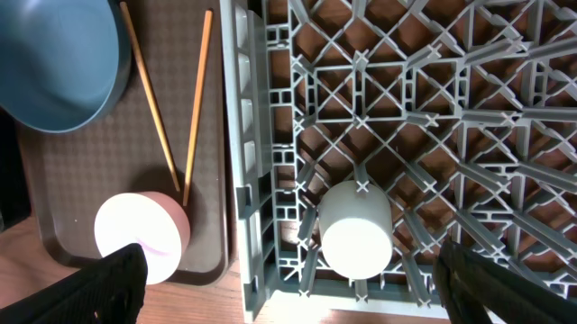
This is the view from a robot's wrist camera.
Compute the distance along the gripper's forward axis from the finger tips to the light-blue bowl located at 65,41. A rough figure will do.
Close to 33 cm.
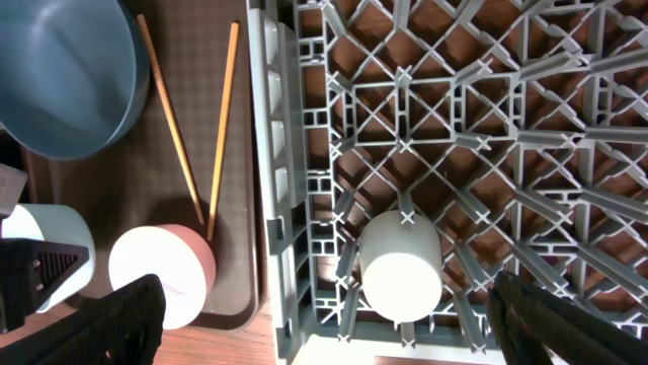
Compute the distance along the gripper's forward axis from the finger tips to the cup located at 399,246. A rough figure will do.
Close to 13 cm.
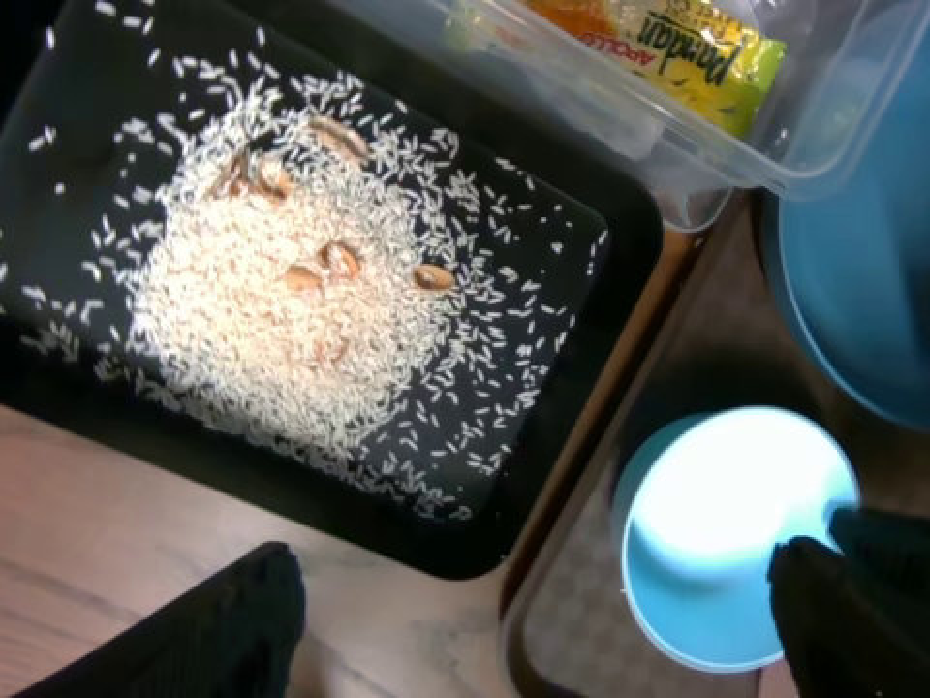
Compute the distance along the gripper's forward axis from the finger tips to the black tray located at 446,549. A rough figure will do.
Close to 15 cm.
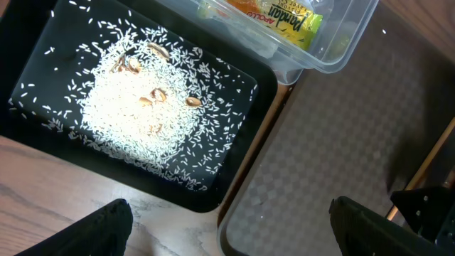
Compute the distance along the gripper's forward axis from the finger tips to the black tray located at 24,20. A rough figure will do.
Close to 19 cm.
